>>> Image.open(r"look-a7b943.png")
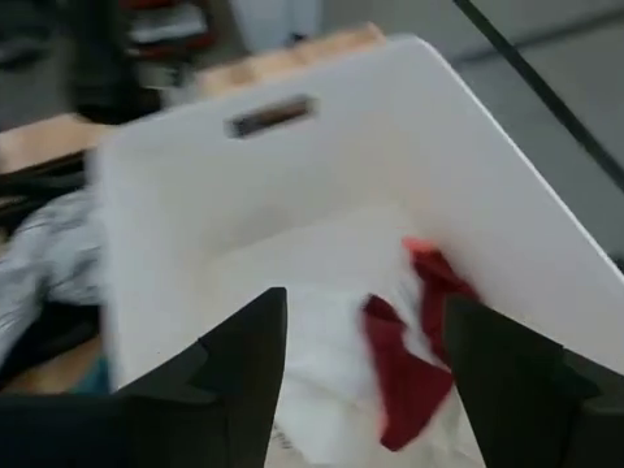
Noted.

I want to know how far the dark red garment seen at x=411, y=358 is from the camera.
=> 36.3cm
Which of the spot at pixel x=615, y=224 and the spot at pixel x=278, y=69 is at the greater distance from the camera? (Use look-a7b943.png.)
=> the spot at pixel x=615, y=224
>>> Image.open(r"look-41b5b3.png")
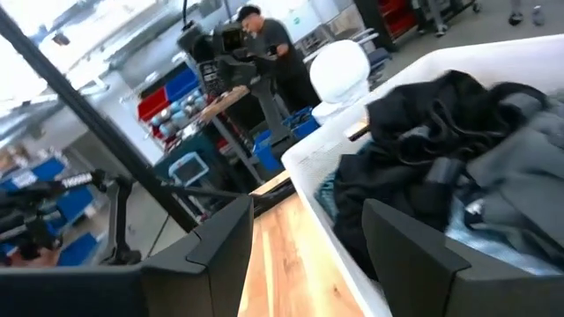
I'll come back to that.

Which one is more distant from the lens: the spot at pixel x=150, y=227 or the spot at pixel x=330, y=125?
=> the spot at pixel x=150, y=227
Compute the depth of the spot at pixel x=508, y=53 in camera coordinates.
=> 33.0cm
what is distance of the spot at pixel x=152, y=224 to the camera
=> 424.8cm
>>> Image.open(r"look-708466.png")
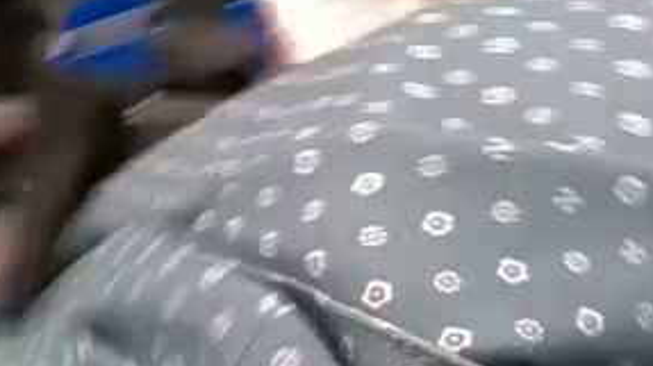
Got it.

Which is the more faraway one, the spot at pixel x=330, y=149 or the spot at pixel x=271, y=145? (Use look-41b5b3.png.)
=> the spot at pixel x=271, y=145
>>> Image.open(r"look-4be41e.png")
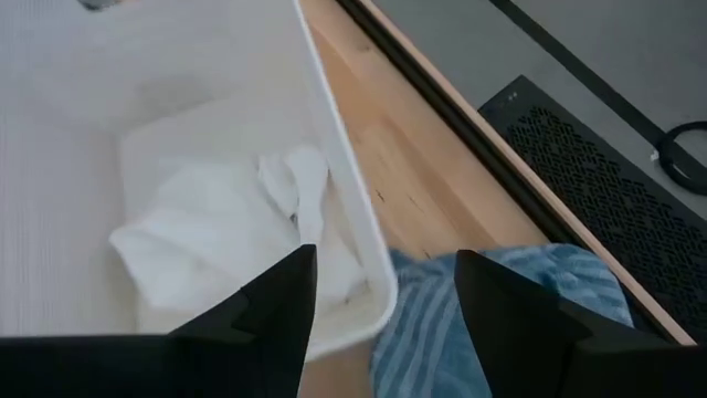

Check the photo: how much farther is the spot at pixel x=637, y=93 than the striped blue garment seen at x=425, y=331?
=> 110.8cm
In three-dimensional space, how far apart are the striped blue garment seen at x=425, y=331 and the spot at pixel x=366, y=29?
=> 41.9cm
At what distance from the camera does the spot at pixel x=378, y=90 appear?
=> 48.2cm
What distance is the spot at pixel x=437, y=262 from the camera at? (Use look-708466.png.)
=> 8.3cm
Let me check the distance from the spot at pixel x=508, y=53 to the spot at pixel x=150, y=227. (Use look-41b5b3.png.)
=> 466.4cm
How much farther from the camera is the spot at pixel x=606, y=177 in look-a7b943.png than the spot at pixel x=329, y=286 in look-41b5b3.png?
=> 104.7cm
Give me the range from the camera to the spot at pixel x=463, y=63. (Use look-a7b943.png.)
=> 188.7cm
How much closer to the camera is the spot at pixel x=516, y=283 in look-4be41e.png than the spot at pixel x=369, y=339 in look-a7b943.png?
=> 30.0cm
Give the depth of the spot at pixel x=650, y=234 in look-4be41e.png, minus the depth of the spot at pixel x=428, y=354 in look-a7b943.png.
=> 22.0cm
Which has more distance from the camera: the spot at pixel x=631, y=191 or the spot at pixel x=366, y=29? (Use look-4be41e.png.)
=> the spot at pixel x=631, y=191
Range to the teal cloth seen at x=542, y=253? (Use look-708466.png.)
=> 8.5cm
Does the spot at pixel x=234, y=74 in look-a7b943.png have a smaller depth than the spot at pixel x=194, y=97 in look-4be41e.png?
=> no
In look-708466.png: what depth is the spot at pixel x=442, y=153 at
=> 8.9cm
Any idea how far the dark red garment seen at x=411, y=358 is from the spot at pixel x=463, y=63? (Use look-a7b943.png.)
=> 186.2cm
